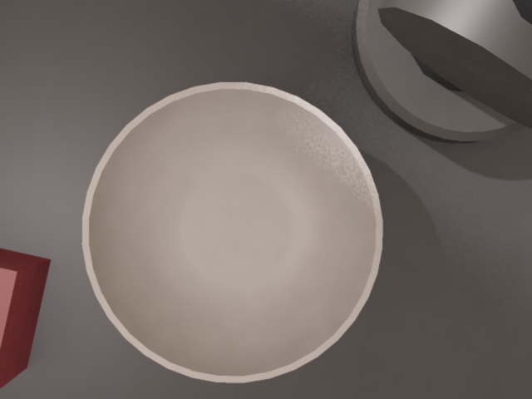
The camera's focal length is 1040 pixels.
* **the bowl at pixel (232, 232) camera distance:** 497 millimetres
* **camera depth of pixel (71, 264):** 501 millimetres
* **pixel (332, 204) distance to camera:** 488 millimetres
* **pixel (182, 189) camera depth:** 496 millimetres
